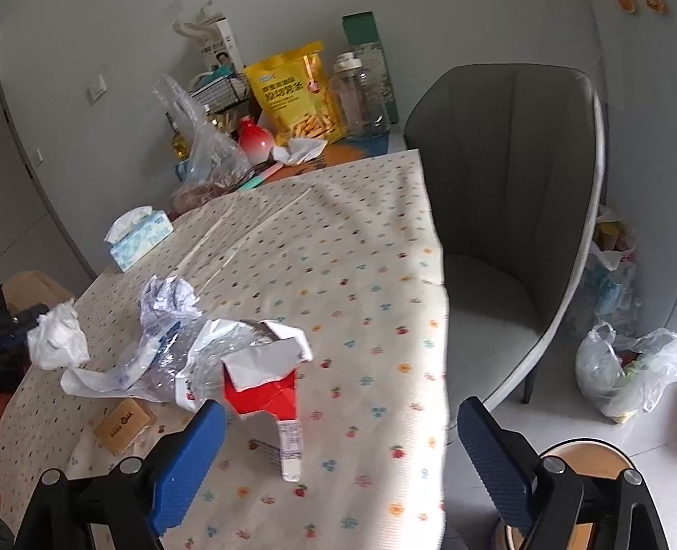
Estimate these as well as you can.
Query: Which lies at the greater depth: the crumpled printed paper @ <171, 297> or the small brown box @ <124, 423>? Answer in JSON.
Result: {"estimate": "crumpled printed paper"}
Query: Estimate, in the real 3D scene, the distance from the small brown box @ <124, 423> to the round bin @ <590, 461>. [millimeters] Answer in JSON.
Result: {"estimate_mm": 634}
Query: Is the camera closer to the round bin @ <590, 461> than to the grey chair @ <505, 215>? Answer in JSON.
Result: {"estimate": true}
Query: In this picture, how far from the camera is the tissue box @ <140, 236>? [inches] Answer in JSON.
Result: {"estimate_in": 21.4}
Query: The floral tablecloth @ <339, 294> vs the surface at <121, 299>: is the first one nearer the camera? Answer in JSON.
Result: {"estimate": true}
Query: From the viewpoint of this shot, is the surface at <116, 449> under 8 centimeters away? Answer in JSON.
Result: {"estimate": false}
